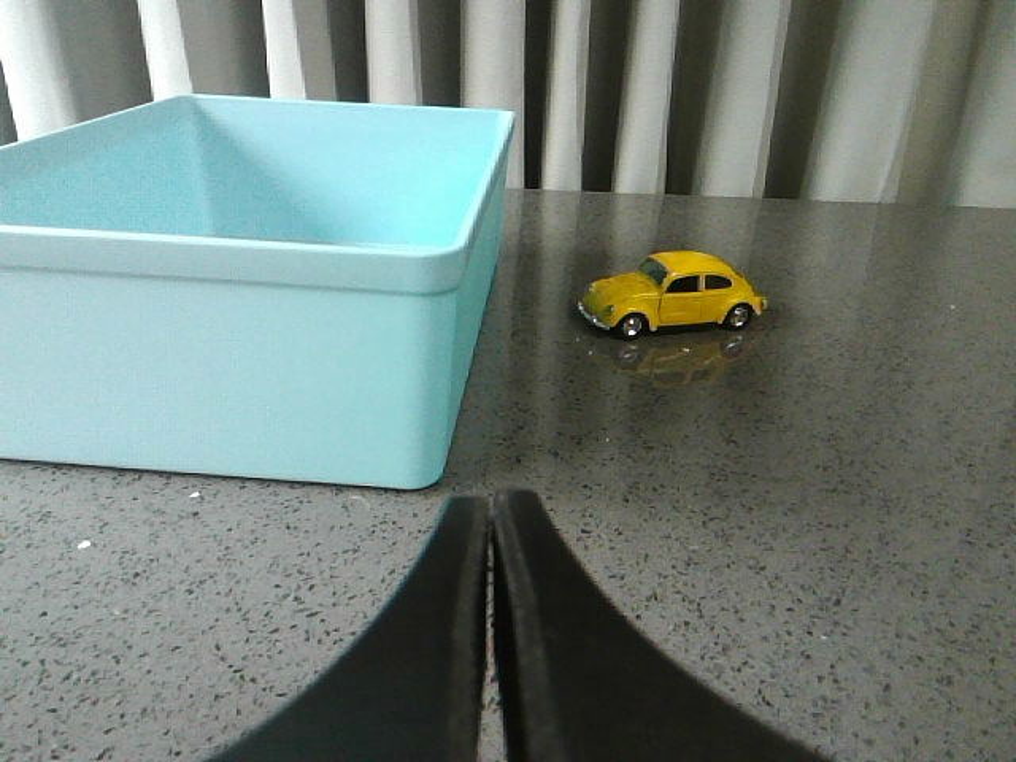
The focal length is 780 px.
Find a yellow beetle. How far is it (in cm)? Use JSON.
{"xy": [678, 286], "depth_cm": 44.9}
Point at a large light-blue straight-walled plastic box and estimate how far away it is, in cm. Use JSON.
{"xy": [245, 281], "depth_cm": 26.4}
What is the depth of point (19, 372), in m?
0.290
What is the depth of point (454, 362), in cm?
30.1
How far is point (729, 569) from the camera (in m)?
0.278
